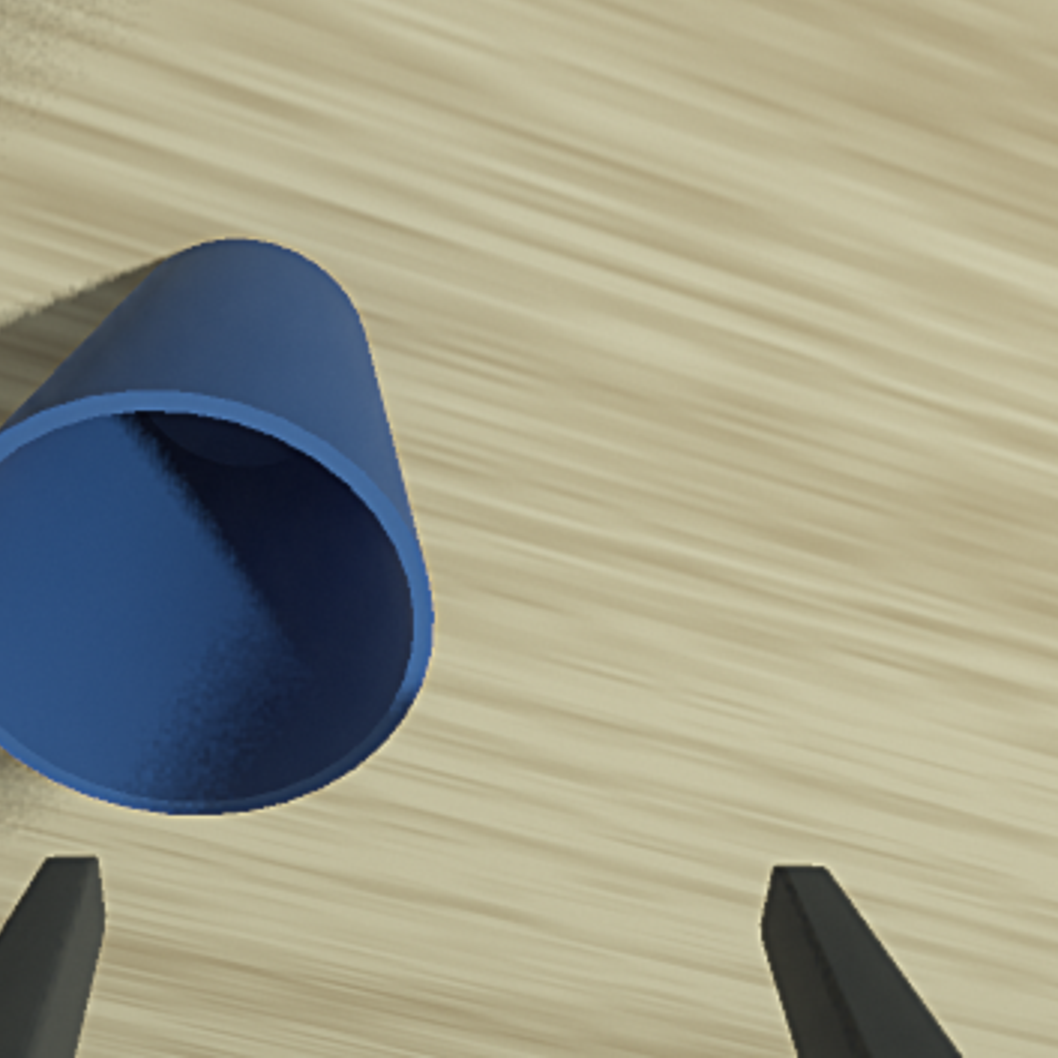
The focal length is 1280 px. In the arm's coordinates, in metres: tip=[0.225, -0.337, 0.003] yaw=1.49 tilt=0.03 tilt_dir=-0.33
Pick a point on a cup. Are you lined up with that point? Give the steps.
Cup: at (190, 549)
Where the gripper would land: (423, 571)
Error right in the picture: about -0.046 m
Error up in the picture: about -0.037 m
Picture right, in the arm's axes = (cos(yaw), sin(yaw)) = (cos(1.49), sin(1.49)) = (0.081, 0.997)
Picture up, in the arm's axes = (-sin(yaw), cos(yaw)) = (-0.997, 0.081)
Move = error right * picture right + error up * picture up = -0.046 * (0.081, 0.997) + (-0.037) * (-0.997, 0.081) = (0.033, -0.049) m
New position = tip + move = (0.225, -0.337) + (0.033, -0.049) = (0.258, -0.386) m
Length of the move = sqrt(0.033^2 + (-0.049)^2) = 0.059 m
Lined up (within 0.02 m)? 0.059 >= 0.02, so no
